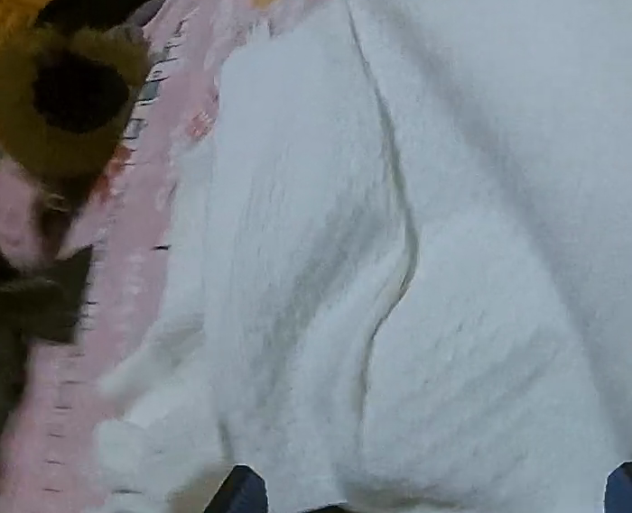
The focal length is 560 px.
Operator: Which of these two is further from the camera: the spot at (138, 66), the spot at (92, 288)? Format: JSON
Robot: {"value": "spot at (138, 66)"}
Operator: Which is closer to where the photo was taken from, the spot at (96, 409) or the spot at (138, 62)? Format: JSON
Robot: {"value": "spot at (96, 409)"}
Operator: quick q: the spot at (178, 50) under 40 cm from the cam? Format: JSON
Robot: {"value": false}
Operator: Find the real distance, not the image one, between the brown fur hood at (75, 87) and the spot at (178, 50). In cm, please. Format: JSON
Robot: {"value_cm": 19.3}
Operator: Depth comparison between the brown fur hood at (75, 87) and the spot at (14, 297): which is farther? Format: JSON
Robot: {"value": "brown fur hood at (75, 87)"}
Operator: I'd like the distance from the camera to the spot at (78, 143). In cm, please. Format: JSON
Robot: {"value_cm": 72.4}
